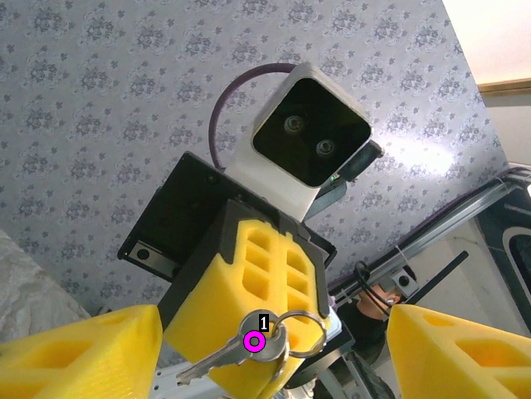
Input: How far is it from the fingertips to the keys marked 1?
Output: 2.0 centimeters
